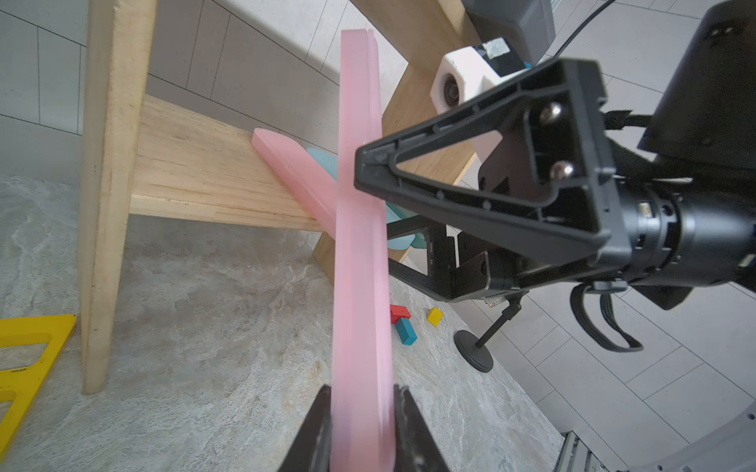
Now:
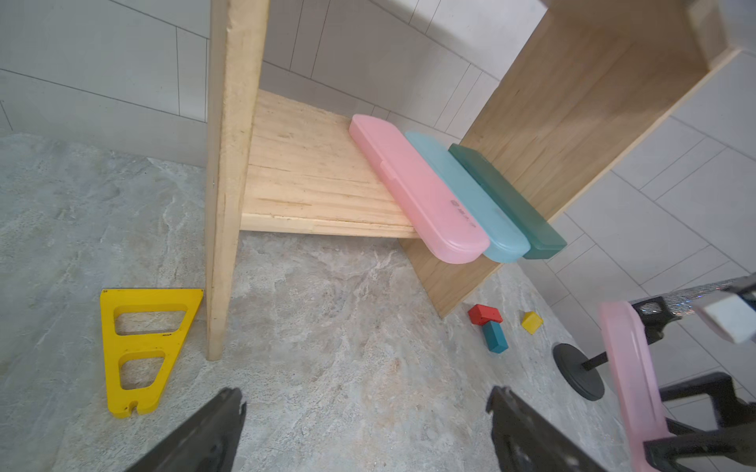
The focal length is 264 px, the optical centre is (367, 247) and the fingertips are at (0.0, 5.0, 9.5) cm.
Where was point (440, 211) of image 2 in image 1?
[335, 202]
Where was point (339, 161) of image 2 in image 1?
[240, 164]
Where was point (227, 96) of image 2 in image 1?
[114, 69]
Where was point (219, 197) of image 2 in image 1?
[103, 175]
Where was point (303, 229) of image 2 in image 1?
[204, 216]
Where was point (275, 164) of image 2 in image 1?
[170, 159]
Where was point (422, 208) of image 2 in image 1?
[320, 200]
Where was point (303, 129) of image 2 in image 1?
[202, 135]
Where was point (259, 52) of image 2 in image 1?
[148, 34]
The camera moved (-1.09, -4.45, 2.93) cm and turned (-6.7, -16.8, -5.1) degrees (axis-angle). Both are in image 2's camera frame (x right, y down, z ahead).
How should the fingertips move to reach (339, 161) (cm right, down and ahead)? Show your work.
Match in image 1: (240, 164)
Lens distortion: small
Without the rotation = (240, 164) rotated by (6.7, 16.8, 5.1) degrees = (331, 130)
Disparity in y = 130 - 161 = -31 px
Pixels from centre = 130 - 247 = -117 px
Depth = (focal length · move down - pixels from centre · move ahead) / disparity = (264 · (-4.45) - (-117) · 2.93) / (-31) = (-1174.8 - (-342.81)) / (-31) = -831.99 / (-31) = 26.8 cm
Right of the camera ≈ -2.9 cm
Down from the camera ≈ -8.2 cm
From the fingertips = (right, down, depth) - fingertips = (-2.9, -8.2, 26.8) - (0.0, 5.0, 9.5) = (-2.9, -13.2, 17.3) cm
Is that point where the fingertips would close? no
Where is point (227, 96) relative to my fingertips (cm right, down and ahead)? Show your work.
Match in image 1: (114, 69)
Lens distortion: small
Without the rotation = (114, 69) rotated by (6.7, 16.8, 5.1) degrees = (234, 45)
Disparity in y = 45 - 96 = -51 px
Pixels from centre = 45 - 247 = -202 px
Depth = (focal length · move down - pixels from centre · move ahead) / disparity = (264 · (-4.45) - (-202) · 2.93) / (-51) = (-1174.8 - (-591.86)) / (-51) = -582.94 / (-51) = 11.4 cm
Right of the camera ≈ -6.1 cm
Down from the camera ≈ -6.2 cm
From the fingertips = (right, down, depth) - fingertips = (-6.1, -6.2, 11.4) - (0.0, 5.0, 9.5) = (-6.1, -11.2, 1.9) cm
Is that point where the fingertips would close? no
